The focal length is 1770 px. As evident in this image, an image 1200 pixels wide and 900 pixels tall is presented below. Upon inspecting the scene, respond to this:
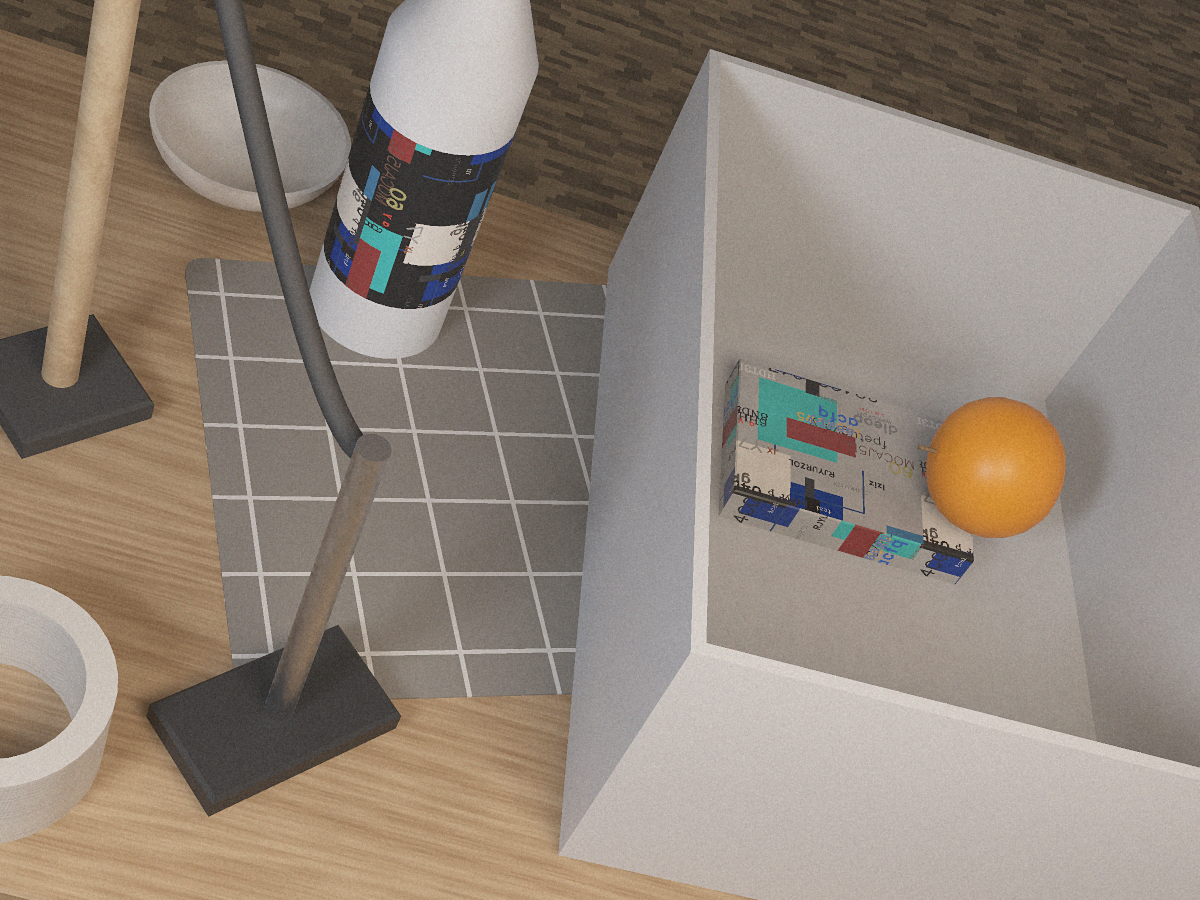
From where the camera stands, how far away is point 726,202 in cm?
102.5

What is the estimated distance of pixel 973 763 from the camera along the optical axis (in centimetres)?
73.1

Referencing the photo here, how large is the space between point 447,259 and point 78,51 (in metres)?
1.508

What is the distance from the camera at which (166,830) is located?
0.755 metres

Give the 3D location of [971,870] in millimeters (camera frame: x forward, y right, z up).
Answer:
(795, 167, -189)

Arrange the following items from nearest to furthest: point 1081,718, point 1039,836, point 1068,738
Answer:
point 1068,738
point 1039,836
point 1081,718

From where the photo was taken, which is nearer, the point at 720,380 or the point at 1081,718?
the point at 1081,718

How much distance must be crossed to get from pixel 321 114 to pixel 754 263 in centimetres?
27.0

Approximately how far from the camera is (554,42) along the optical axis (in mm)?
2598

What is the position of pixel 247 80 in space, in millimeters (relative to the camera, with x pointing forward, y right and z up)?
(646, -129, 135)

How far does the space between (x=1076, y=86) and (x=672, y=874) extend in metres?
2.463

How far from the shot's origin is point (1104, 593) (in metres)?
0.989

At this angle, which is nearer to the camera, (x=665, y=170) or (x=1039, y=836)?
(x=1039, y=836)

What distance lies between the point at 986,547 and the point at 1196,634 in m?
0.159

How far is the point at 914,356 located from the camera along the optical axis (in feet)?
3.630

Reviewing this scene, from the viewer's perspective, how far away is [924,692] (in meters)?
0.938

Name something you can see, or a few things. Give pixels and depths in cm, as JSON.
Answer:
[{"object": "bowl", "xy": [217, 141], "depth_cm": 103.2}]

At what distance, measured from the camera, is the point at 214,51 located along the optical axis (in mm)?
2338
